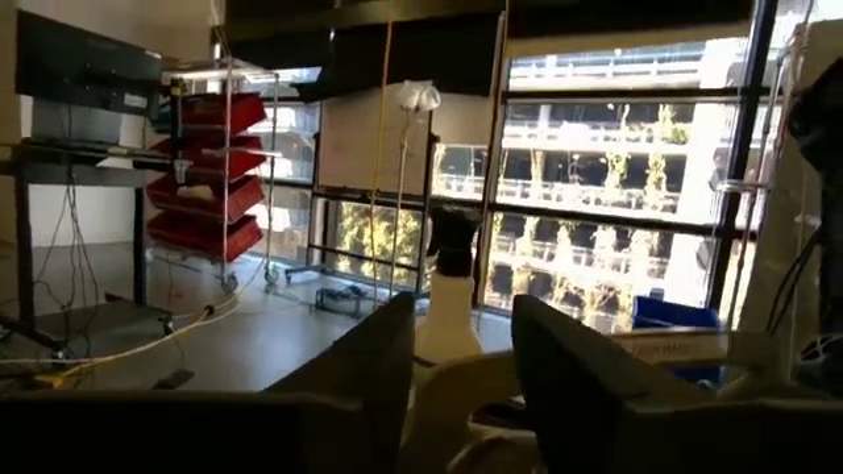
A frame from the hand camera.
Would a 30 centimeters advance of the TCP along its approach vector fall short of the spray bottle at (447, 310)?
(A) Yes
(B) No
(B) No
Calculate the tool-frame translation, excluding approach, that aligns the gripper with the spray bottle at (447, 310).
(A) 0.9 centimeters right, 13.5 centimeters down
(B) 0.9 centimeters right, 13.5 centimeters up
(A) 0.9 centimeters right, 13.5 centimeters down
